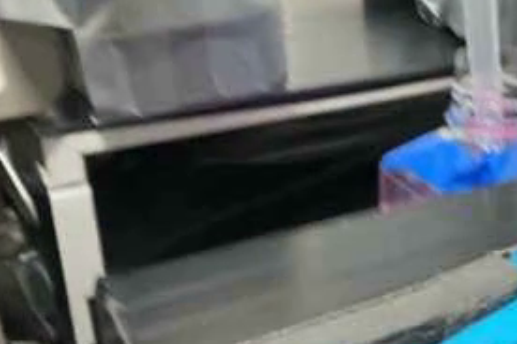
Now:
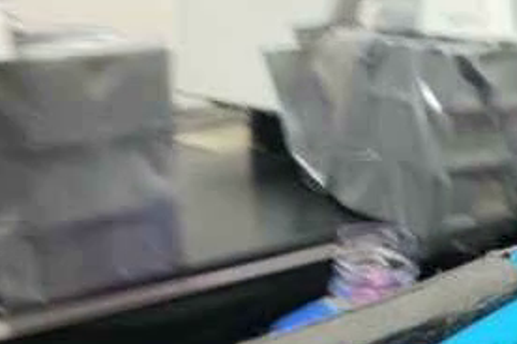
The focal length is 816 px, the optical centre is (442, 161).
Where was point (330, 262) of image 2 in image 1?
[448, 91]
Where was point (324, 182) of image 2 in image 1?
[439, 12]
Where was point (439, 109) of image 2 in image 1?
out of view
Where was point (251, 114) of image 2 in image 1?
out of view
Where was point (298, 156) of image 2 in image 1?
out of view
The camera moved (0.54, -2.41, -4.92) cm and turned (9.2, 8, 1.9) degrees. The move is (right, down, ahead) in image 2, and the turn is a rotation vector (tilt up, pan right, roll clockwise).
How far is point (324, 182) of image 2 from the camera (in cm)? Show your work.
Match in image 1: (439, 12)
Lens distortion: small
Without the rotation = (439, 12) rotated by (-9.2, -8, -1.9) degrees = (322, 146)
Disparity in y = 146 - 182 = -36 px
Pixels from centre = 146 - 161 = -15 px
Depth = (focal length * move down - pixels from centre * move ahead) / disparity = (816 * (-2.41) - (-15) * (-4.92)) / (-36) = (-1966.56 - 73.8) / (-36) = -2040.36 / (-36) = 56.7 cm
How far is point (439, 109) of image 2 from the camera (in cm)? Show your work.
Match in image 1: out of view, so can't triangulate
Depth by eye ≈ 46.3 cm
